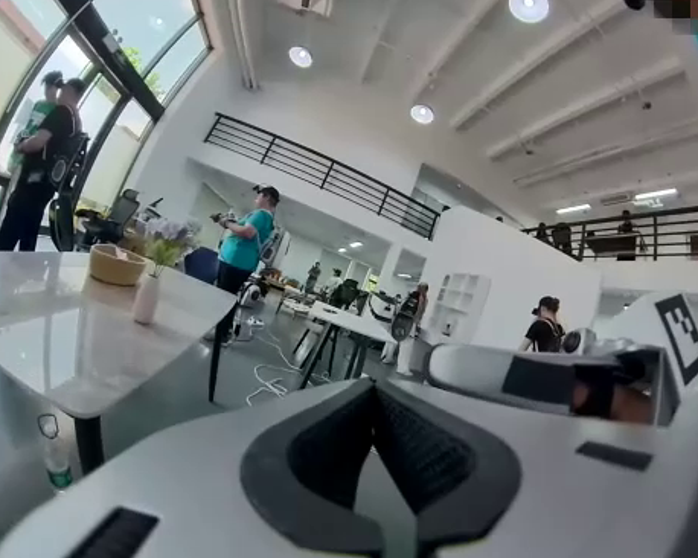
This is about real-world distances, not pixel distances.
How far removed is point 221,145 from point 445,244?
5.813 metres

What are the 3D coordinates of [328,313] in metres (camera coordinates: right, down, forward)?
(-0.181, 0.300, 2.007)

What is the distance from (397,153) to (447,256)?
316.6 centimetres

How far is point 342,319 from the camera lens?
2.011 meters

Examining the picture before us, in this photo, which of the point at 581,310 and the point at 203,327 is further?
the point at 581,310

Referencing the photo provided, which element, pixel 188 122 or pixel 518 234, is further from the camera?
pixel 188 122

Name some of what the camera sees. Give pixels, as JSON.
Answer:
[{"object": "vase", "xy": [147, 296]}]

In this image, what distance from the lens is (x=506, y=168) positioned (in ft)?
20.407

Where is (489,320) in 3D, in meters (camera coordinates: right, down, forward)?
(2.228, 0.697, 3.263)

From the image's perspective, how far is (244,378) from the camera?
1.840m

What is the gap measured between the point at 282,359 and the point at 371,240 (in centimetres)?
425.6

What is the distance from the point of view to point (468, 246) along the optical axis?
4.232m

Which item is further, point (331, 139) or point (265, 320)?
point (331, 139)

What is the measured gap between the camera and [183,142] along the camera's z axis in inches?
155.31

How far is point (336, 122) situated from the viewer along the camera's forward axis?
5186 millimetres

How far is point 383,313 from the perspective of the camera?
15.142 ft

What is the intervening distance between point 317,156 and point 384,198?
1981mm

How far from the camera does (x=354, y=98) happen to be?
202.81 inches
